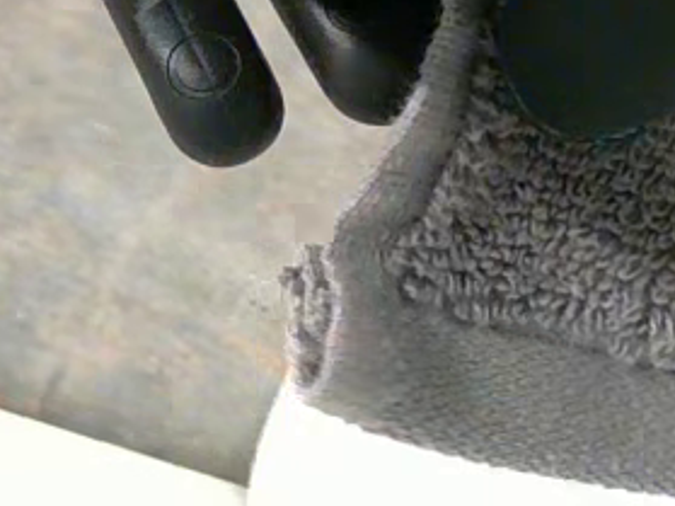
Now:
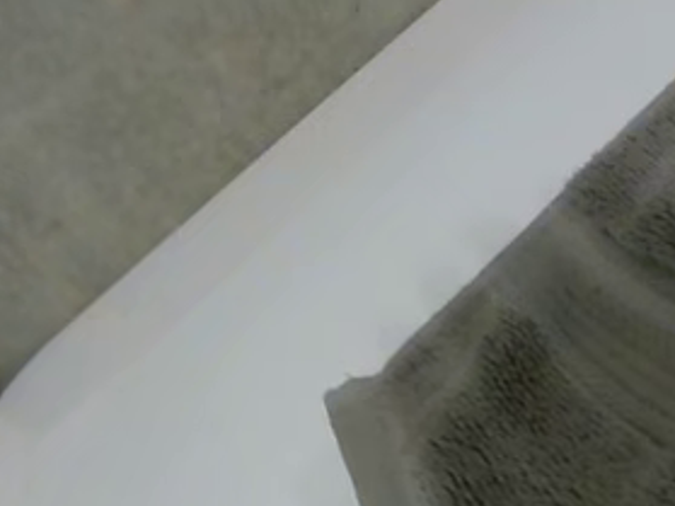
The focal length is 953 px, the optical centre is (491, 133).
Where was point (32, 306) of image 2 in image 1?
[242, 379]
